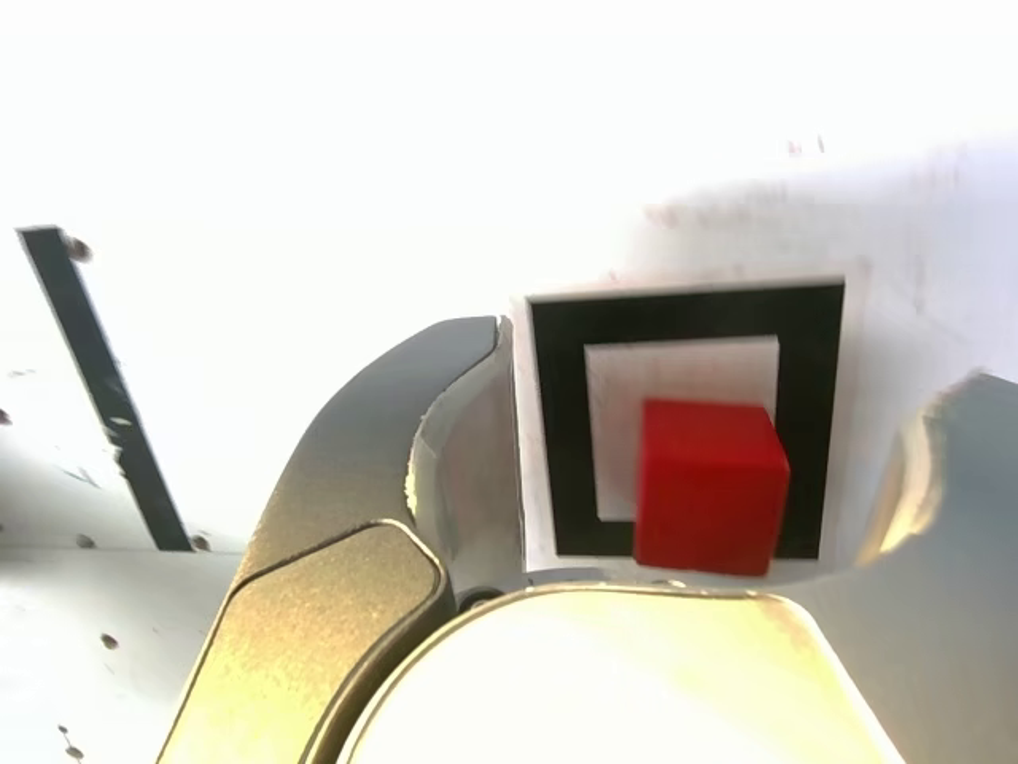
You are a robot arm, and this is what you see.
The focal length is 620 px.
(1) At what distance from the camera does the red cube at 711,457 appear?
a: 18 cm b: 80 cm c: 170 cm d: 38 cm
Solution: a: 18 cm
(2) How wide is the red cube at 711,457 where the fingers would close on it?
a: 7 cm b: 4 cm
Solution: b: 4 cm
